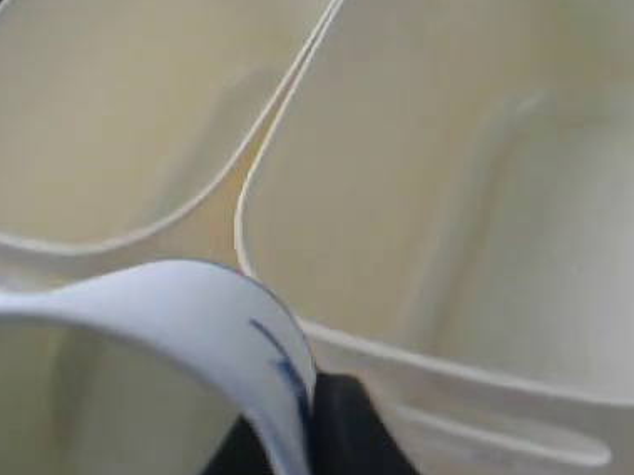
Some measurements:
(1) How much distance separates the camera from the surface at <594, 117> in millimeters?
Solution: Looking through the camera, the surface at <594, 117> is about 430 mm away.
(2) Depth estimate for the surface at <532, 372>, please. In millimeters, please.
Solution: The surface at <532, 372> has a depth from the camera of 361 mm.
(3) Compute the depth of the surface at <61, 168> in camera coordinates. In millimeters, please.
Solution: In this image, the depth of the surface at <61, 168> is roughly 438 mm.
